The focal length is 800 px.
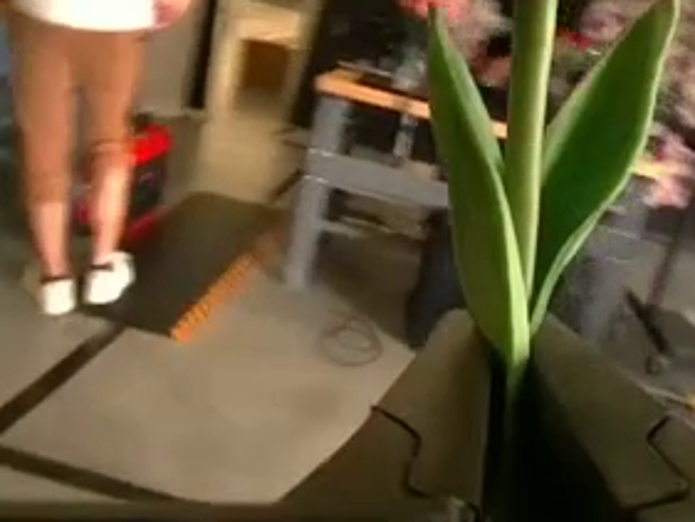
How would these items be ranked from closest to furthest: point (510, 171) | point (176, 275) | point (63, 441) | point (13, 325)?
1. point (510, 171)
2. point (63, 441)
3. point (13, 325)
4. point (176, 275)

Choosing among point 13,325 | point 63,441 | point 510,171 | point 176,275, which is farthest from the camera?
point 176,275

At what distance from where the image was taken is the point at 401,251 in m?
3.23

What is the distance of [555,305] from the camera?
9.300ft

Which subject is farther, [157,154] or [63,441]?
[157,154]

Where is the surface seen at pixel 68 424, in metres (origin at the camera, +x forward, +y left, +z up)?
(2.022, 0.673, -0.394)

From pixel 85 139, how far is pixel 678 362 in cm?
231.3

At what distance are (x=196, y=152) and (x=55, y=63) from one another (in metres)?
2.10

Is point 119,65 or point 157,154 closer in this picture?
point 119,65

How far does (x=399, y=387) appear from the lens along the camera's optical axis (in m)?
0.08

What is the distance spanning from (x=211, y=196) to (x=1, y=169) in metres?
0.89

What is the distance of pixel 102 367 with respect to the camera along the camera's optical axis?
2.28 m

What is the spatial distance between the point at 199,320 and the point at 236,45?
303.8cm

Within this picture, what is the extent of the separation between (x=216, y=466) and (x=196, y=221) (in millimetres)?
1616

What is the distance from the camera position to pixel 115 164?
2.46m

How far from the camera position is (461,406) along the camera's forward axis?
0.256 feet

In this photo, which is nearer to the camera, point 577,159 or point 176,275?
point 577,159

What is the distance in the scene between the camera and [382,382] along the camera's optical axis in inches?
100.08

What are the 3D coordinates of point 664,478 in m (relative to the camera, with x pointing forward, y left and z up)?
(0.063, -0.026, -0.018)

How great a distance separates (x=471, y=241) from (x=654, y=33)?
35 mm

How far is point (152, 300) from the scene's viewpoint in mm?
2701

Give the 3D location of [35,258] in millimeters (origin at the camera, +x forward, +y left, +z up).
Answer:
(2522, 942, 11)

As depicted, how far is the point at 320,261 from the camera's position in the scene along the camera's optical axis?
3.33 meters
